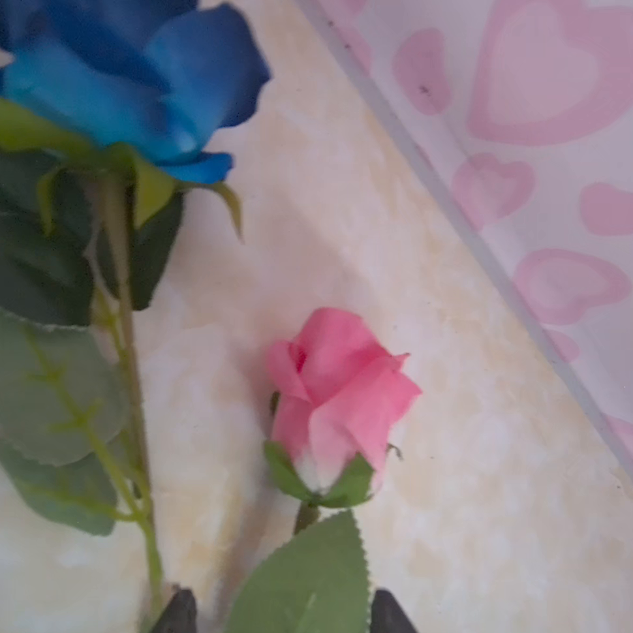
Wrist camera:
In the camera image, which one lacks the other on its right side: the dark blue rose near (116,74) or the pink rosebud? the pink rosebud
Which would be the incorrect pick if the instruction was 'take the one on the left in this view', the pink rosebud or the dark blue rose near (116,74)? the pink rosebud
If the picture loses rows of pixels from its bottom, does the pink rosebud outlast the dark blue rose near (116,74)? no
